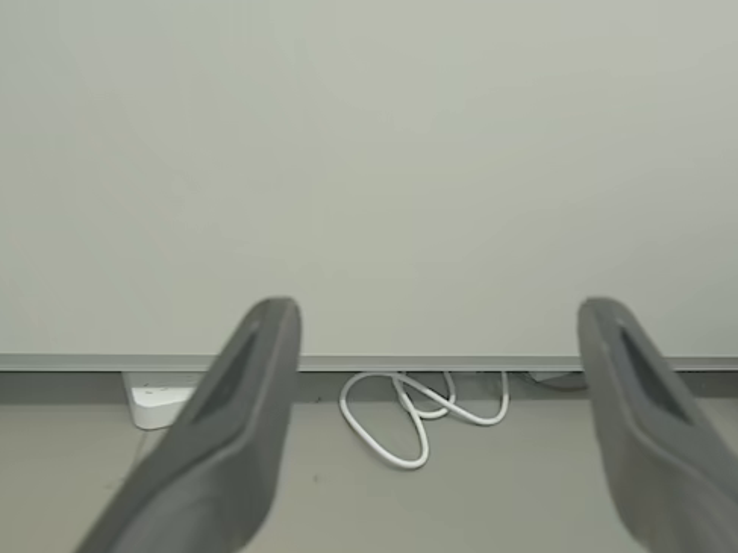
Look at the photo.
Give me the depth of pixel 62,274. Use centimetres. Leave out the unit.
Answer:
73.5
Estimate the camera's range to pixel 582,103. Use centimetres. Leave out the unit.
Answer:
66.9
Measure how far pixel 62,274 and pixel 438,479 are from each other. Use centimetres. Leave out the unit.
Answer:
41.8
Taking depth into account, what's the distance between pixel 582,103 and pixel 331,537? Use centimetres. Leave out the unit.
Answer:
46.8
How far away from the viewer does pixel 367,302 sit? Use centimetres. Leave out the unit.
Answer:
77.2
